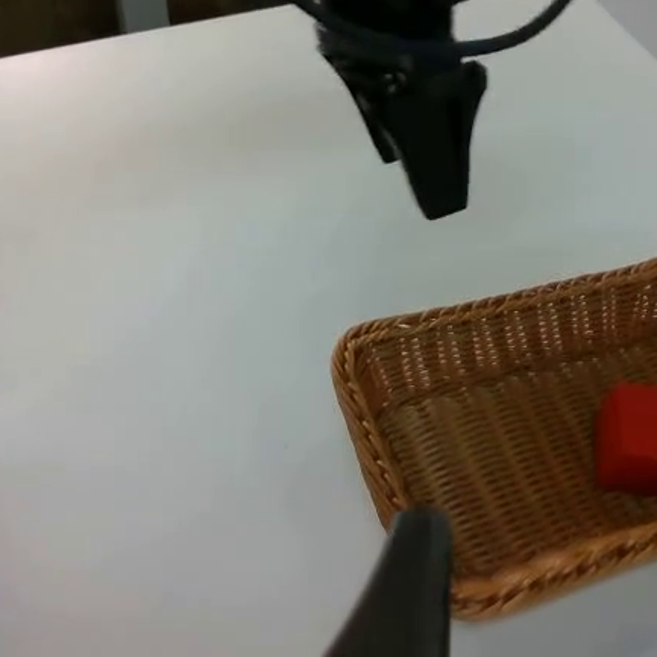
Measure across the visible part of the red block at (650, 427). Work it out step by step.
Actual size ~ 6.8 cm
Edge pixels: (650, 387), (650, 495)
Size in the image = 495 - 387 = 108 px
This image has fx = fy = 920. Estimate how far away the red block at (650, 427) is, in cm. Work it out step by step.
Distance = focal length * actual size / size in the image = 920 * 6.8 / 108 = 57.9 cm
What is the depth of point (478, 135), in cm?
80.4
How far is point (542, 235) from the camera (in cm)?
73.7
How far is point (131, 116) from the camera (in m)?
0.766
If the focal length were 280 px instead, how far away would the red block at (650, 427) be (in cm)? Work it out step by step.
Distance = focal length * actual size / size in the image = 280 * 6.8 / 108 = 17.6 cm
